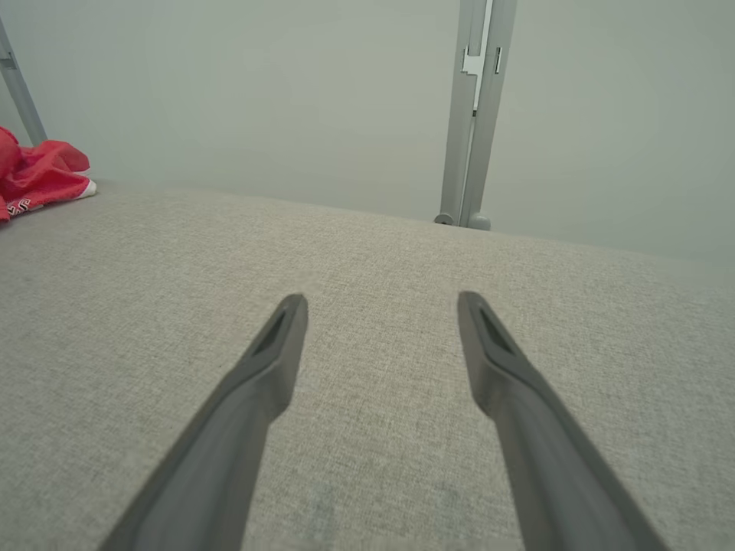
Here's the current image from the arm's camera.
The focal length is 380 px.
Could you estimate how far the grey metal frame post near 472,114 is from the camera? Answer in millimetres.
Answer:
594 millimetres.
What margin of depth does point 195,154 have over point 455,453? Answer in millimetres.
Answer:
626 millimetres.
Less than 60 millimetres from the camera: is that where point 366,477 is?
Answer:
No.
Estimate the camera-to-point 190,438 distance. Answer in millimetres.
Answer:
65 millimetres.
